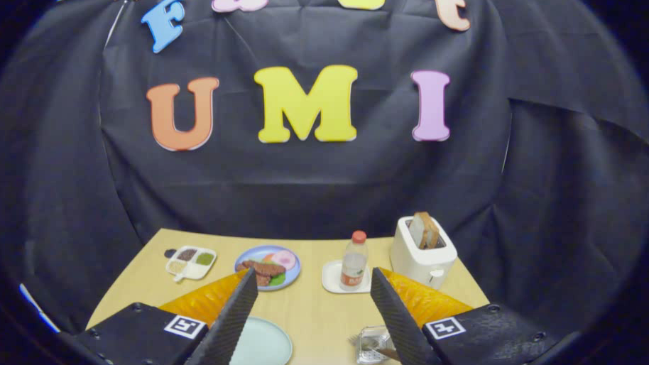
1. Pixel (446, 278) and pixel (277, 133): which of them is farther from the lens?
Between pixel (277, 133) and pixel (446, 278), the one that lies farther from the camera is pixel (277, 133).
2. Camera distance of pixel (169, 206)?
Along the camera's viewing axis, pixel (169, 206) is 83.8 centimetres out.
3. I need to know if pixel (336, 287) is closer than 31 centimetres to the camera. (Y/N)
N
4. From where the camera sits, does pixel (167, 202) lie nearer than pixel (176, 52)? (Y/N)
N
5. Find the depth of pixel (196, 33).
The camera is separated from pixel (196, 33) by 57.7 centimetres.
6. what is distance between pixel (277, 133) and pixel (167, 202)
distance from pixel (277, 133) to pixel (167, 202) is roughly 60.2 centimetres
